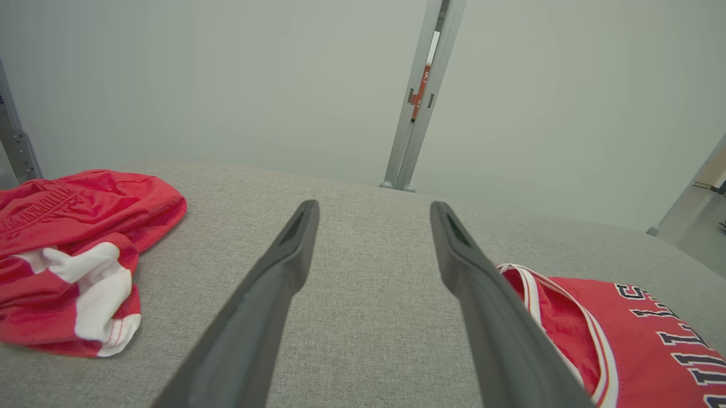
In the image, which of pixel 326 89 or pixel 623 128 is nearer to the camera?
pixel 326 89

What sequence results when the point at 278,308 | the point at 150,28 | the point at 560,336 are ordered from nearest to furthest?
the point at 278,308 → the point at 560,336 → the point at 150,28

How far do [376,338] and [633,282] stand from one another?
0.38 metres

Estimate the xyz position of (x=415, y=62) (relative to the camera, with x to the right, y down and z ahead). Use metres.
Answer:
(0.124, -0.313, 0.649)

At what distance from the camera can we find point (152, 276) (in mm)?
229

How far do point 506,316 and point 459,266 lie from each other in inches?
0.70

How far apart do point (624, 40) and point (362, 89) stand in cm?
64.8

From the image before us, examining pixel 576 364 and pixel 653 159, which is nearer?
pixel 576 364

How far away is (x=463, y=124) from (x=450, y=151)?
0.258 feet

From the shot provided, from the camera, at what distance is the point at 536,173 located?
2.626 feet

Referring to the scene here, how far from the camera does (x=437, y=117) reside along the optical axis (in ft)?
2.34

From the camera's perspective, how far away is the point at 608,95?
700 mm

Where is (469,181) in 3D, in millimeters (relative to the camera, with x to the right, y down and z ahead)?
(310, -39, 805)

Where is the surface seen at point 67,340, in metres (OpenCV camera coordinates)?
(-0.186, 0.092, 0.162)

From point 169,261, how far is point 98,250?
56 millimetres

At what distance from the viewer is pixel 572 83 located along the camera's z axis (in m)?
0.68

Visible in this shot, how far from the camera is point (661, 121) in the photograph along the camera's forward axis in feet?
2.44

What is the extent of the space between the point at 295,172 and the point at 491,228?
1.751 ft

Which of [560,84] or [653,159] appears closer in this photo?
[560,84]

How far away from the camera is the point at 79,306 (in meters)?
0.18

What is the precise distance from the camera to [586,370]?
0.20 m

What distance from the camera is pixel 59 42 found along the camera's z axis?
0.58 meters

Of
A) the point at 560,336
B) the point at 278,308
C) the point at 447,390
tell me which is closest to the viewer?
the point at 278,308
